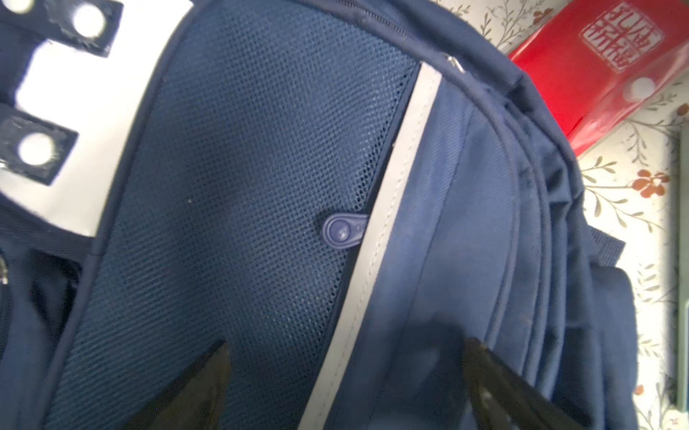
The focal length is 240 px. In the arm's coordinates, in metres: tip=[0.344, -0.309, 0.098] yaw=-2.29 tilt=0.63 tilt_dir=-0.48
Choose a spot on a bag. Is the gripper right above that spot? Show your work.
Bag: pixel (319, 112)
Where the gripper would land: (342, 354)
Error right in the picture ~ -0.006 m
Error up in the picture ~ 0.088 m
Picture right, in the arm's axes = (cos(yaw), sin(yaw)) = (cos(-2.29), sin(-2.29)) = (-0.659, -0.752)
Picture up, in the arm's axes = (-sin(yaw), cos(yaw)) = (0.752, -0.659)
Move = error right * picture right + error up * picture up = -0.006 * (-0.659, -0.752) + 0.088 * (0.752, -0.659) = (0.070, -0.053) m
Target = tip + move = (0.344, -0.309) + (0.070, -0.053) = (0.414, -0.362) m
Length of the move = sqrt(0.070**2 + (-0.053)**2) = 0.088 m
Lined up (within 0.02 m)? 0.088 >= 0.02, so no
